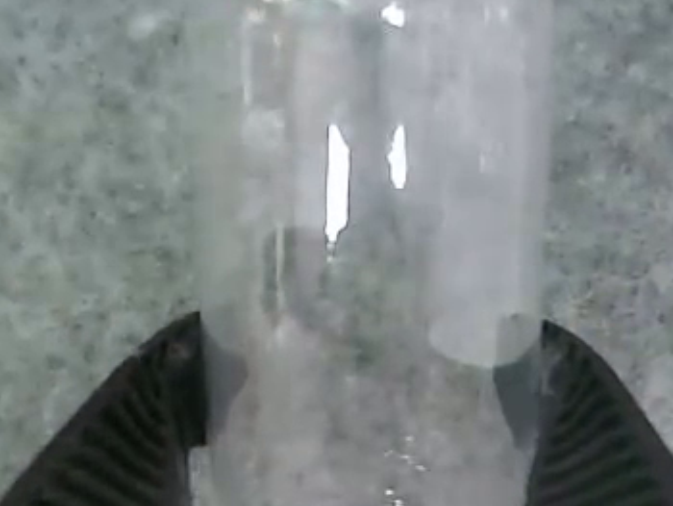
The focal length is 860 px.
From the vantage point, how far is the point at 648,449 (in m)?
0.103

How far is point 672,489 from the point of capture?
96 millimetres

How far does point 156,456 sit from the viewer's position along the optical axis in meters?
0.104

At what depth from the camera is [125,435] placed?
106 millimetres

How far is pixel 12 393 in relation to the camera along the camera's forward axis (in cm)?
13.9
